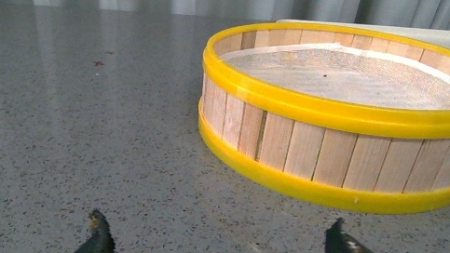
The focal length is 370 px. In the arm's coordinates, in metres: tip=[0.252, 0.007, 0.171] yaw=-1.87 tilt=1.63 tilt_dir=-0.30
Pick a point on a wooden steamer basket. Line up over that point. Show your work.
Wooden steamer basket: at (332, 156)
Spot straight below the gripper: below the image
Offset right in the image: about 0.081 m
Offset up in the image: about 0.115 m
Image right, in the arm's axes = (cos(yaw), sin(yaw)) = (cos(-1.87), sin(-1.87)) = (-0.295, -0.956)
Image up, in the arm's axes = (-sin(yaw), cos(yaw)) = (0.956, -0.295)
Move = offset right * image right + offset up * image up = 0.081 * (-0.295, -0.956) + 0.115 * (0.956, -0.295) = (0.086, -0.111) m
Goal = tip + move = (0.252, 0.007) + (0.086, -0.111) = (0.338, -0.104) m
Length of the move = sqrt(0.086^2 + (-0.111)^2) = 0.140 m
Already lined up (within 0.02 m)? 0.140 >= 0.02, so no
